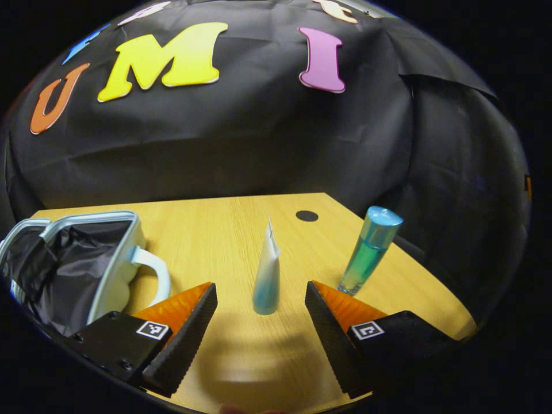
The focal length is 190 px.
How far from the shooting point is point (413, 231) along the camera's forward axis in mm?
546

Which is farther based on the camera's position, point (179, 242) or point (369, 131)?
point (369, 131)

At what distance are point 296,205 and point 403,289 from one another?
12.89 inches

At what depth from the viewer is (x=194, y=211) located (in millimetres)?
387

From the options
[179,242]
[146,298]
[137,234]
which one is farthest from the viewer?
[179,242]

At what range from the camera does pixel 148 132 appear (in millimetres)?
327

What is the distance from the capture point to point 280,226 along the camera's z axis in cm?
35.6

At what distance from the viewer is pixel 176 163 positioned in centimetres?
39.2

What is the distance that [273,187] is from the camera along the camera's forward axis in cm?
50.9

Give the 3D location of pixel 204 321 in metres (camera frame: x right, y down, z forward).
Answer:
(-0.048, 0.090, 0.095)

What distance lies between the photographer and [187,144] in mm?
379

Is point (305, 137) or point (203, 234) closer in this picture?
point (203, 234)

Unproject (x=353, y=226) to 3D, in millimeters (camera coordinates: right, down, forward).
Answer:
(171, 48, 376)

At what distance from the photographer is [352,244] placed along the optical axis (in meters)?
0.313

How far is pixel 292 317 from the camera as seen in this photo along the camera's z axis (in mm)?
172

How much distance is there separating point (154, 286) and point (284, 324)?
17.6 centimetres

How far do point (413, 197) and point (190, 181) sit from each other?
729 millimetres

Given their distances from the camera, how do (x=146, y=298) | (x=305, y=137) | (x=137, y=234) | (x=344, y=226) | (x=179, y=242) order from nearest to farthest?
1. (x=146, y=298)
2. (x=137, y=234)
3. (x=179, y=242)
4. (x=344, y=226)
5. (x=305, y=137)

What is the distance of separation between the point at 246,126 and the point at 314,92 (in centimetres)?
22.5

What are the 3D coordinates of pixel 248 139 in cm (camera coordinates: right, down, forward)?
(-6.6, -19.1, 42.0)

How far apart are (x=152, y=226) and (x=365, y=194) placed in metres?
0.623

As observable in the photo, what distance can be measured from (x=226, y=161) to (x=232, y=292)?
1.145ft

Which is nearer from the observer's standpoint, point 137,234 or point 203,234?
point 137,234
